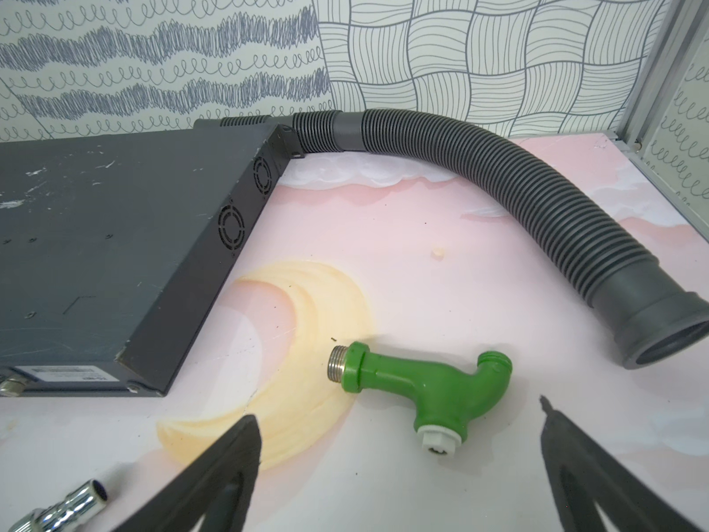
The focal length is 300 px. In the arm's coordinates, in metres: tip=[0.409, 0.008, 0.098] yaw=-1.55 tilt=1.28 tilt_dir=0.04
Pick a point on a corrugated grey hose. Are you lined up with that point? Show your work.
Corrugated grey hose: at (528, 185)
Where the gripper would land, going straight down: (410, 495)
Error right in the image: about 0.103 m
Error up in the image: about 0.181 m
Image right, in the arm's axes = (cos(yaw), sin(yaw)) = (cos(-1.55), sin(-1.55)) = (0.021, -1.000)
Image up, in the arm's axes = (-sin(yaw), cos(yaw)) = (1.000, 0.021)
Move = error right * image right + error up * image up = 0.103 * (0.021, -1.000) + 0.181 * (1.000, 0.021) = (0.183, -0.099) m
New position = tip + move = (0.409, 0.008) + (0.183, -0.099) = (0.592, -0.091) m
Distance to move = sqrt(0.183^2 + (-0.099)^2) = 0.208 m
Lined up (within 0.02 m)? 0.208 >= 0.02, so no
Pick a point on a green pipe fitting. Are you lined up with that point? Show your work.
Green pipe fitting: at (433, 382)
Where the gripper would land, going straight down: (410, 495)
Error right in the image: about 0.015 m
Error up in the image: about 0.042 m
Image right, in the arm's axes = (cos(yaw), sin(yaw)) = (cos(-1.55), sin(-1.55)) = (0.021, -1.000)
Image up, in the arm's axes = (-sin(yaw), cos(yaw)) = (1.000, 0.021)
Move = error right * image right + error up * image up = 0.015 * (0.021, -1.000) + 0.042 * (1.000, 0.021) = (0.042, -0.014) m
New position = tip + move = (0.409, 0.008) + (0.042, -0.014) = (0.451, -0.006) m
Distance to move = sqrt(0.042^2 + (-0.014)^2) = 0.044 m
Lined up (within 0.02 m)? 0.044 >= 0.02, so no
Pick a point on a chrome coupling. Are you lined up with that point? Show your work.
Chrome coupling: at (68, 502)
Where the gripper would land, going straight down: (410, 495)
Error right in the image: about -0.166 m
Error up in the image: about -0.005 m
Image right, in the arm's axes = (cos(yaw), sin(yaw)) = (cos(-1.55), sin(-1.55)) = (0.021, -1.000)
Image up, in the arm's axes = (-sin(yaw), cos(yaw)) = (1.000, 0.021)
Move = error right * image right + error up * image up = -0.166 * (0.021, -1.000) + (-0.005) * (1.000, 0.021) = (-0.008, 0.166) m
New position = tip + move = (0.409, 0.008) + (-0.008, 0.166) = (0.401, 0.174) m
Distance to move = sqrt((-0.008)^2 + 0.166^2) = 0.166 m
Lined up (within 0.02 m)? 0.166 >= 0.02, so no
